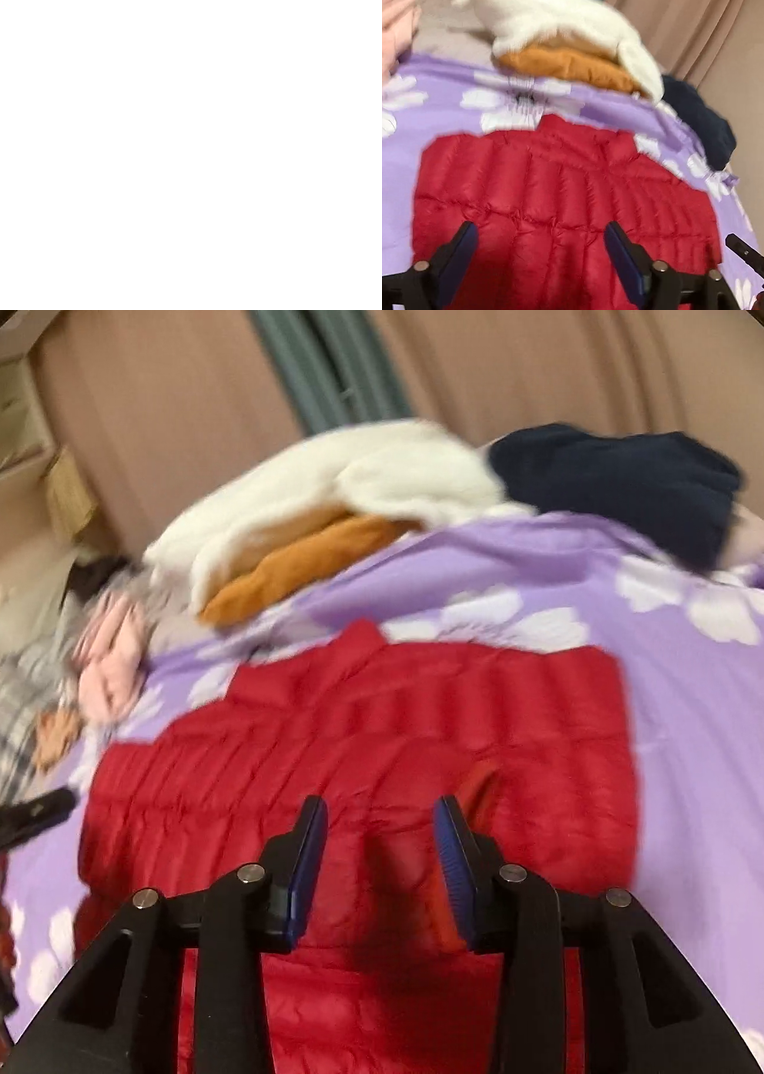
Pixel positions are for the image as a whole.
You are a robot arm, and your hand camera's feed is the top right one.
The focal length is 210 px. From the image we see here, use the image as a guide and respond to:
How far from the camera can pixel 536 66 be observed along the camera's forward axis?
35.9 centimetres

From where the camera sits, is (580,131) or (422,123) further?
(580,131)

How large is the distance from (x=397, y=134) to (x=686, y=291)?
350 mm

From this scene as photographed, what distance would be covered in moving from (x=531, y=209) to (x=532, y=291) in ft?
0.234

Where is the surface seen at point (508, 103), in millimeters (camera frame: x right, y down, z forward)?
(-120, -99, 369)

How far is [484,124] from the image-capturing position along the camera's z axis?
305mm

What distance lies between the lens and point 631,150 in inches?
14.60

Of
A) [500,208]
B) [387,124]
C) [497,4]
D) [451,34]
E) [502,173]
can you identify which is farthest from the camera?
[451,34]

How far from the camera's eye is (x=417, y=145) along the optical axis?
0.224 m

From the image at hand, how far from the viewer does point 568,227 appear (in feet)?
0.590

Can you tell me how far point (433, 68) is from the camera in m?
0.332

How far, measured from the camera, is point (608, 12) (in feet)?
1.366

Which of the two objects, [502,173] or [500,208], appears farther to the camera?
[502,173]

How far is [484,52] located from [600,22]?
0.864 feet

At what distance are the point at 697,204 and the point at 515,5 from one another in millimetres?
515

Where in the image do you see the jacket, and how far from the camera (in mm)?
[564,206], 190 mm

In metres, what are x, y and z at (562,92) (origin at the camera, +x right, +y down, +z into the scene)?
(-0.019, -0.125, 0.399)

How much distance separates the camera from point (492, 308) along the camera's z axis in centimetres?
11.1
